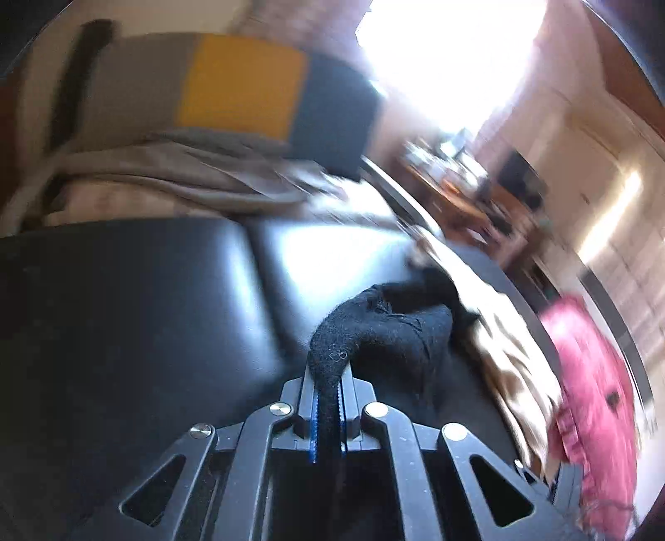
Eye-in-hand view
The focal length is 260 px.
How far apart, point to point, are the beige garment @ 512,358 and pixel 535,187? ~269.6 centimetres
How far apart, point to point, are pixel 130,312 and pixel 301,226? ~31.3 centimetres
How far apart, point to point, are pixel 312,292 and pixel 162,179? ~50.5 centimetres
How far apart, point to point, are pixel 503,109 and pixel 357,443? ~188.5 centimetres
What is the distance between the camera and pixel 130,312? Somewhere near 21.5 centimetres.
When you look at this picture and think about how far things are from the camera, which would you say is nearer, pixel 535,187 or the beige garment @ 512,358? The beige garment @ 512,358, by the look of it.
